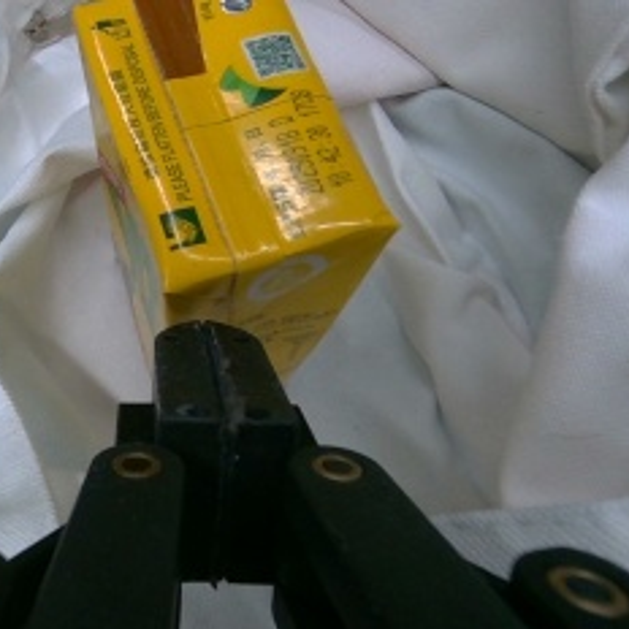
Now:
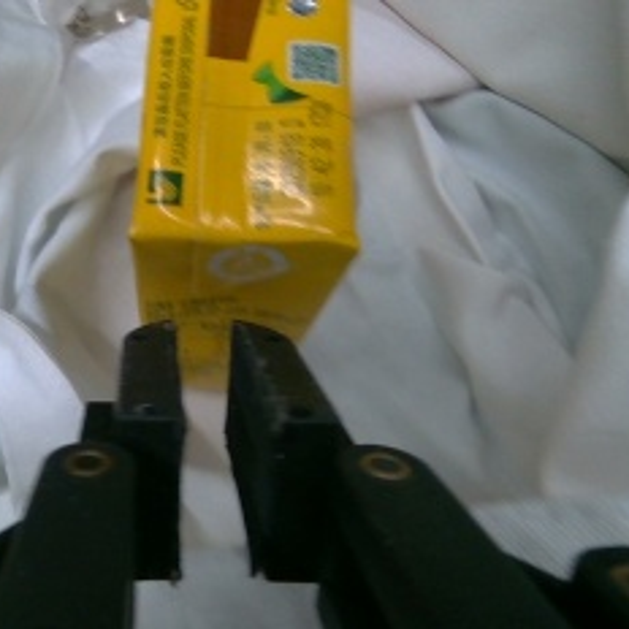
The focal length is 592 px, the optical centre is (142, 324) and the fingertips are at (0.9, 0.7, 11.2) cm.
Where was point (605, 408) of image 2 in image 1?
[563, 411]
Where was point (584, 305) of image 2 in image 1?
[543, 303]
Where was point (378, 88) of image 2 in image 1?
[338, 86]
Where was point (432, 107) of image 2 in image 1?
[392, 105]
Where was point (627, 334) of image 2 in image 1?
[582, 333]
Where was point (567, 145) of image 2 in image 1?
[527, 140]
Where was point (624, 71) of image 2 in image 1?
[576, 62]
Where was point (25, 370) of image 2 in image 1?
out of view
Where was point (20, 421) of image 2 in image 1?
out of view
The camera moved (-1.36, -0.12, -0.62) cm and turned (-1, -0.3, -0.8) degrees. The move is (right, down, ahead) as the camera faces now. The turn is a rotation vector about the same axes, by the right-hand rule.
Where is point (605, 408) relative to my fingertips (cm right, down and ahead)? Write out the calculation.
In image 1: (563, 411)
Lens distortion: small
Without the rotation = (563, 411) rotated by (1, 0.3, 0.8) degrees = (565, 407)
Shift in x = 565 - 605 = -40 px
Pixels from centre = 565 - 142 = 423 px
Depth = (focal length * move right - pixels from centre * move ahead) / shift = (592 * (-1.36) - 423 * (-0.62)) / (-40) = (-805.12 - (-262.26)) / (-40) = -542.86 / (-40) = 13.6 cm
Right of the camera: about 10.8 cm
Down from the camera: about 1.9 cm
From the fingertips = (right, down, depth) - fingertips = (10.8, 1.9, 13.6) - (0.9, 0.7, 11.2) = (9.9, 1.2, 2.4) cm
Between the fingers? no
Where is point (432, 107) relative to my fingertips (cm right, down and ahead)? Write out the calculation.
In image 1: (392, 105)
Lens distortion: small
Without the rotation = (392, 105) rotated by (1, 0.3, 0.8) degrees = (400, 96)
Shift in x = 400 - 432 = -32 px
Pixels from centre = 400 - 142 = 258 px
Depth = (focal length * move right - pixels from centre * move ahead) / shift = (592 * (-1.36) - 258 * (-0.62)) / (-32) = (-805.12 - (-159.96)) / (-32) = -645.16 / (-32) = 20.2 cm
Right of the camera = (x - centre x) * depth / focal length = (432 - 142) * 20.2 / 592 = 9.9 cm
Down from the camera = (y - centre y) * depth / focal length = (107 - 324) * 20.2 / 592 = -7.4 cm
From the fingertips = (right, down, depth) - fingertips = (9.9, -7.4, 20.2) - (0.9, 0.7, 11.2) = (9.0, -8.1, 9.0) cm
Between the fingers? no
